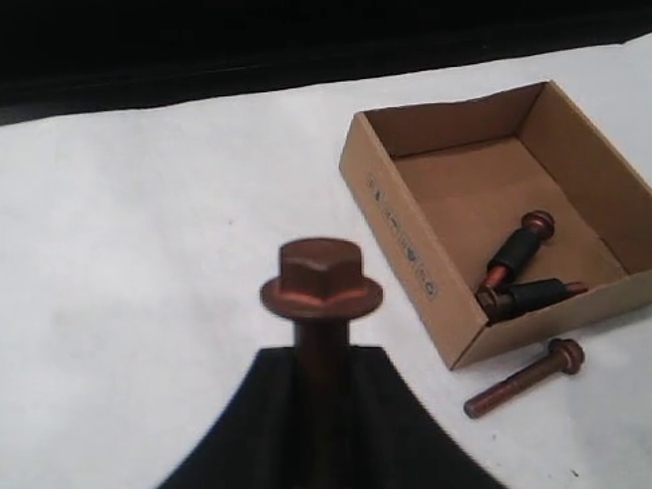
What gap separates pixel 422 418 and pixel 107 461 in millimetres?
243

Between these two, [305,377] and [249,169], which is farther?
[249,169]

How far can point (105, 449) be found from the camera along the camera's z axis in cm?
29.7

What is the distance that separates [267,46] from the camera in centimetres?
50.1

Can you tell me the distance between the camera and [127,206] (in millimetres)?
375

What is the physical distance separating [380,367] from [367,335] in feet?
0.829

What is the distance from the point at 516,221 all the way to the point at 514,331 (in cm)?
10.8

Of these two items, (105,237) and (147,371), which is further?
(105,237)

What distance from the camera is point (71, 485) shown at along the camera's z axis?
287 millimetres

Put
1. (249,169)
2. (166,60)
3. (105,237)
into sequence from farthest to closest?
(166,60), (249,169), (105,237)

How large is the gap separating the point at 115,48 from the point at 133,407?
0.260 m

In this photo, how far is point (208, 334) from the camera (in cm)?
33.9

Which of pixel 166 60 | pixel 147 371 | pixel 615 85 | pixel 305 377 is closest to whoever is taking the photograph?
pixel 305 377

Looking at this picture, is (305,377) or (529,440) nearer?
(305,377)

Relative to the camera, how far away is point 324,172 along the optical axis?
420 mm

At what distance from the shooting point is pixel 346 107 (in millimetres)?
460

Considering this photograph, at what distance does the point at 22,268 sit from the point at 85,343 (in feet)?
0.183

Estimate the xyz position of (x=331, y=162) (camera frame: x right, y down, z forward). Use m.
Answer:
(0.003, -0.053, 0.427)

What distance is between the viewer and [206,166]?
404 mm

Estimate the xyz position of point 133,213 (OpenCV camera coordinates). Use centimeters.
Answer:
(-11.0, -1.8, 37.3)

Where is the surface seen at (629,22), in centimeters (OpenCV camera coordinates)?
(28.1, -20.6, 61.6)

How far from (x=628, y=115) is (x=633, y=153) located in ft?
0.140

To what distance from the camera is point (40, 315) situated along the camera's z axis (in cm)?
32.8
